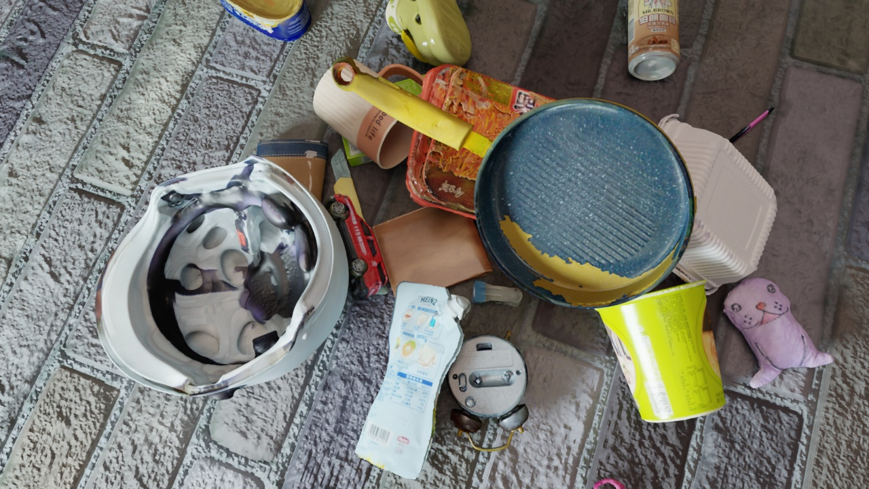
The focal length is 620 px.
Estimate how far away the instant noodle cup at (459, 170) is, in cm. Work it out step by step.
Edge pixels: (494, 78), (447, 211)
Physical size ≈ 15.6 cm
Size in pixels = √((494 − 447)² + (211 − 78)²) = 141 px
Depth = focal length × physical size / size in pixels = 620 × 15.6 / 141 = 68.6 cm
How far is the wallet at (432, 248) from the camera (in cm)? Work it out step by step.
Edge pixels: (385, 266), (479, 235)
Physical size ≈ 11.3 cm
Size in pixels = √((479 − 385)² + (266 − 235)²) = 99 px
Depth = focal length × physical size / size in pixels = 620 × 11.3 / 99 = 70.8 cm
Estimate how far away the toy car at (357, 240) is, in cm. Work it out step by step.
Edge pixels: (342, 194), (372, 296)
Physical size ≈ 11.7 cm
Size in pixels = √((372 − 342)² + (296 − 194)²) = 106 px
Depth = focal length × physical size / size in pixels = 620 × 11.7 / 106 = 68.4 cm
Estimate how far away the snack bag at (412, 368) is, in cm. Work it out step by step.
Edge pixels: (439, 286), (390, 472)
Physical size ≈ 19.8 cm
Size in pixels = √((439 − 390)² + (472 − 286)²) = 192 px
Depth = focal length × physical size / size in pixels = 620 × 19.8 / 192 = 63.9 cm
